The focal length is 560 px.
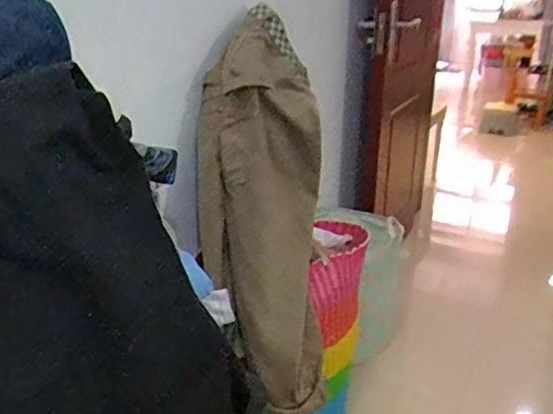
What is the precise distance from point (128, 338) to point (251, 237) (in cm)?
49.3

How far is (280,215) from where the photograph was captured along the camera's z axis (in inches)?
44.77

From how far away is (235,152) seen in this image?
44.05 inches

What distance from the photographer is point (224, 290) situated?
1.115 m

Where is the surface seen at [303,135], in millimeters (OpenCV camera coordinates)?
(54, -144, 1135)

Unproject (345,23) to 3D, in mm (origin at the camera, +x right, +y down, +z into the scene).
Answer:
(204, -549, 1685)

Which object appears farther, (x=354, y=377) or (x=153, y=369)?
(x=354, y=377)

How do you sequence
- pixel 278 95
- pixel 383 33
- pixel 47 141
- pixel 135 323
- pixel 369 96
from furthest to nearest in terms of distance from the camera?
pixel 369 96 > pixel 383 33 > pixel 278 95 > pixel 135 323 > pixel 47 141

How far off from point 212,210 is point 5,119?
1.913 ft

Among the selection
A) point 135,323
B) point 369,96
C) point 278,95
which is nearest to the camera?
point 135,323

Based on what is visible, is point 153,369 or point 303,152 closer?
point 153,369

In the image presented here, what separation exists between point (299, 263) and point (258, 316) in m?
0.161

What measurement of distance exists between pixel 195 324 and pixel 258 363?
498 mm

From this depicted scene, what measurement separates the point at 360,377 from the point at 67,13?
136.0 centimetres

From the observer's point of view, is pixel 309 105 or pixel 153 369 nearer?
pixel 153 369

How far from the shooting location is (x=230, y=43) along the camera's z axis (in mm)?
1141

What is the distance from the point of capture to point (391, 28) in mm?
1675

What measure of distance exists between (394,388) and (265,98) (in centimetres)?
125.4

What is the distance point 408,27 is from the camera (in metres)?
1.678

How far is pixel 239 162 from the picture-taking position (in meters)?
1.124

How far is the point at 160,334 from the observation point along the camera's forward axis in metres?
0.647

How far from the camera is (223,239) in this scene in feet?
3.688

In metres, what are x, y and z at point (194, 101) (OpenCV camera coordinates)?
(-0.177, -0.229, 1.214)
